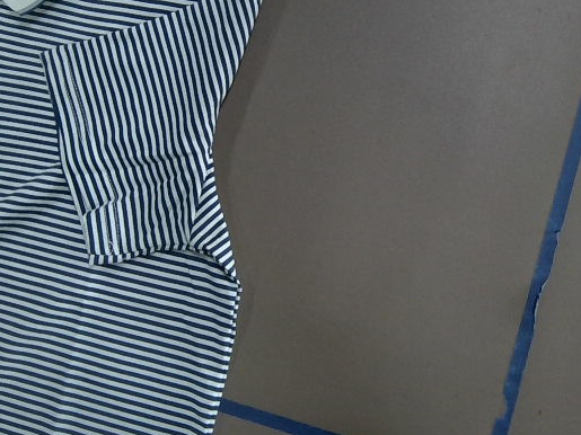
Q1. For this image, determine the depth of pixel (295, 96).
A1. ~37 cm

Q2. Would you say pixel (300, 378) sits under 86 cm away from the camera? Reply YES or NO.
A2. YES

Q3. Please tell me the depth of pixel (348, 252) as seen from the camera.
A3. ~36 cm

Q4. distance from pixel (300, 378) to pixel (348, 252)?
A4. ~9 cm

